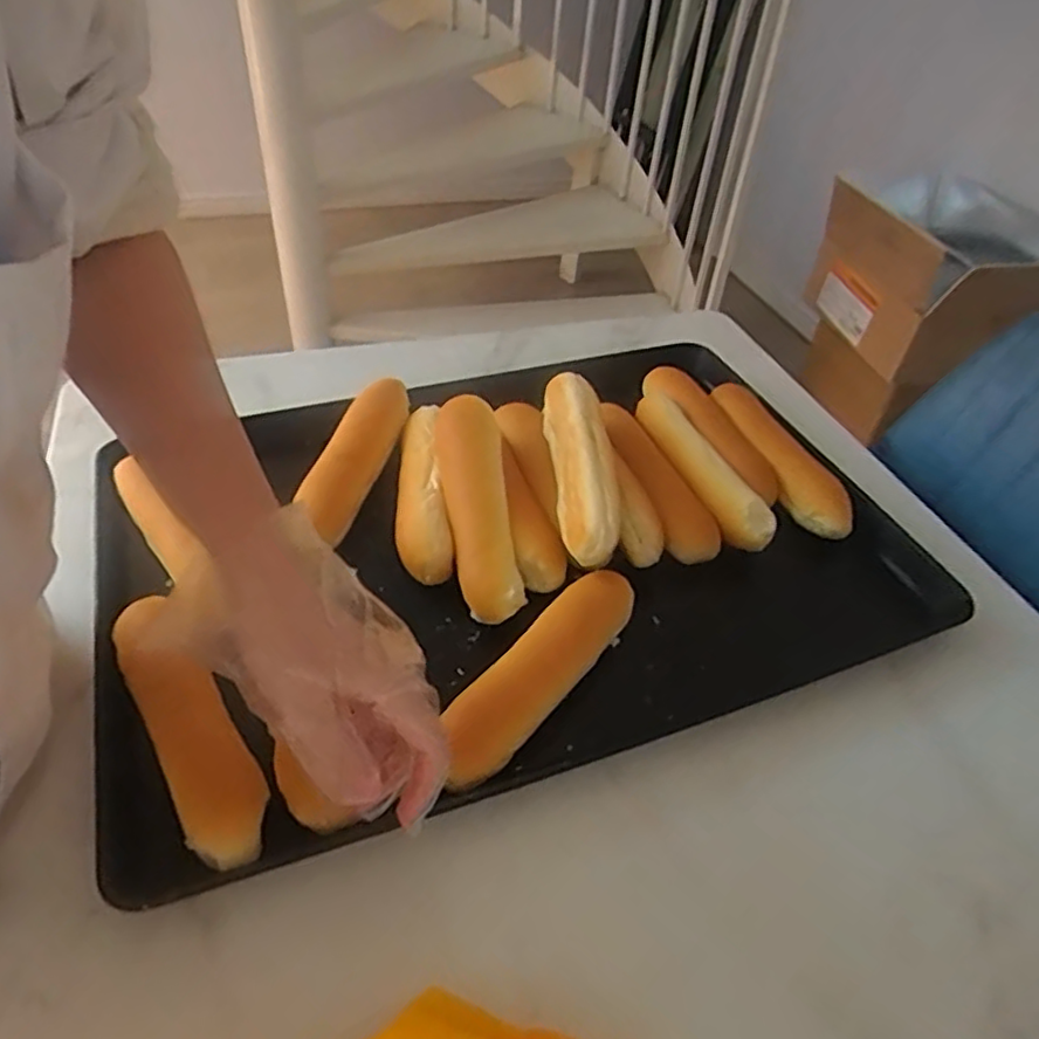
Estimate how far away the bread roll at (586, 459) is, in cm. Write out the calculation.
Edges: (568, 372), (599, 569)
True span ≈ 15.4 cm
Span in the image = sqrt((599 - 568)^2 + (569 - 372)^2) = 199 px
Focal length ≈ 740 px
Depth = focal length * true span / span in the image = 740 * 15.4 / 199 = 57.3 cm
